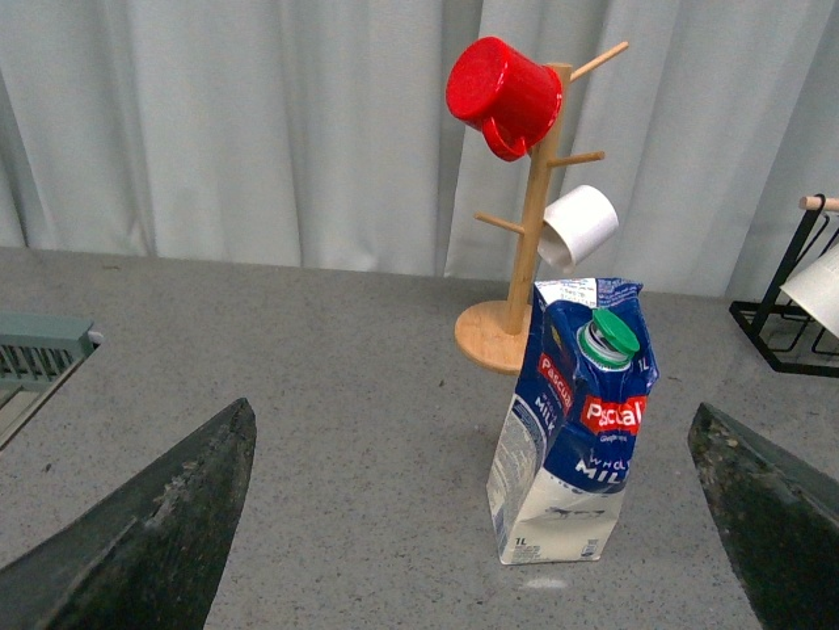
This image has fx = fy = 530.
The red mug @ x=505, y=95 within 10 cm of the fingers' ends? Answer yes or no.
No.
